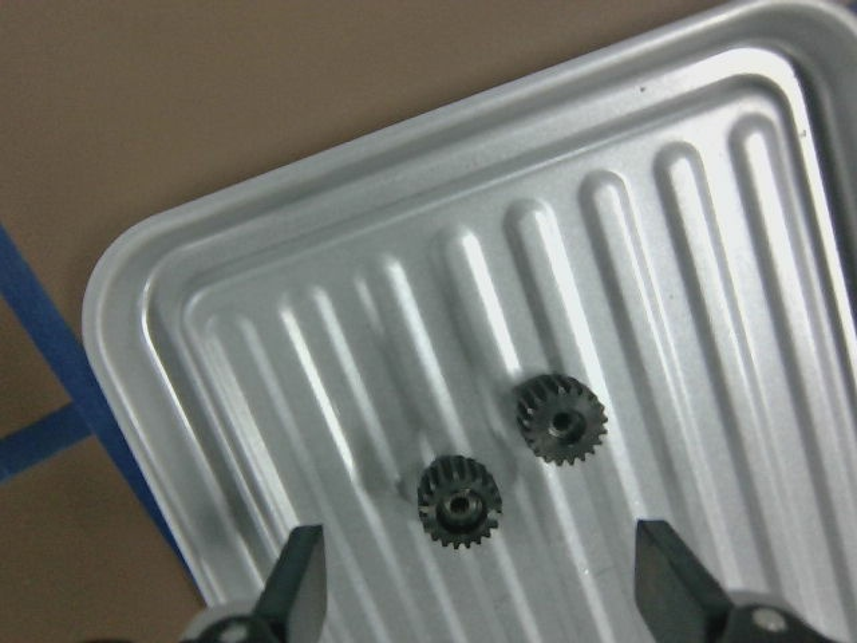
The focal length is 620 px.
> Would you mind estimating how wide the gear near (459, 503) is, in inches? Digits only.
0.9
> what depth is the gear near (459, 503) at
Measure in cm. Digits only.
16.6
